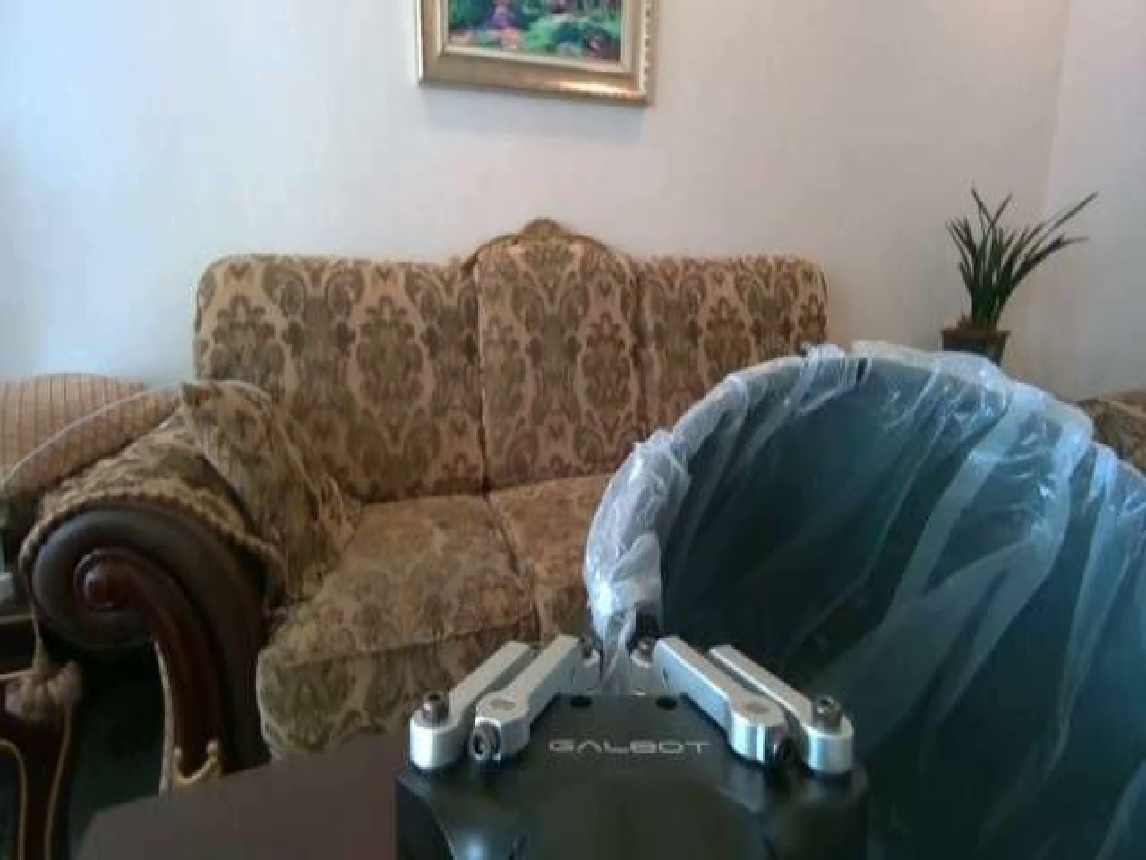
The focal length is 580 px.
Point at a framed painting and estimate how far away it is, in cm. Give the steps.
Location: (586, 49)
Opposite edges: (419, 51), (652, 51)
Apparent span = 652 - 419 = 233 px
True span ≈ 80.3 cm
Depth = focal length × true span / apparent span = 580 × 80.3 / 233 = 199.9 cm
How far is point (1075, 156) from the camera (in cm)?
276.0
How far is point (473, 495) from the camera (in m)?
1.699
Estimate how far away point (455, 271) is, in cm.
175.7
